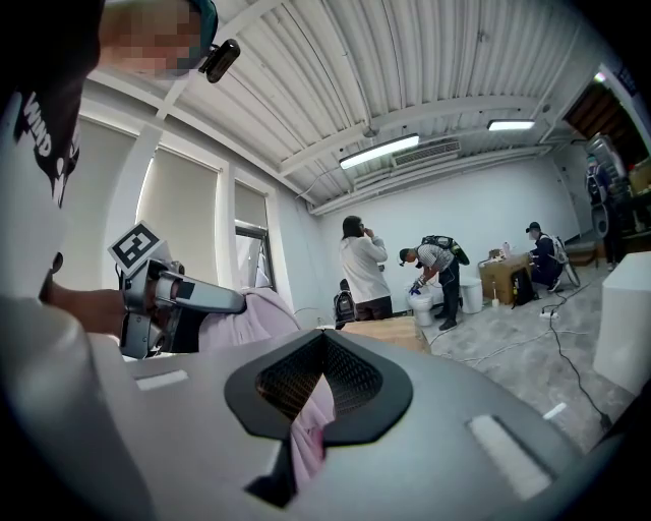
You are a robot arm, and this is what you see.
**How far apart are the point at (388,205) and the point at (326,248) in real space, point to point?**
Somewhere around 160 centimetres.

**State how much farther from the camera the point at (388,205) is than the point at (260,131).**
144 centimetres behind.

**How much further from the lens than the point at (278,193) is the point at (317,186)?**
The point at (317,186) is farther by 63 centimetres.

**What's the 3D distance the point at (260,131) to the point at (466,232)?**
Approximately 365 centimetres.

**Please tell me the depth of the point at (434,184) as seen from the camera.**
Close to 258 centimetres.

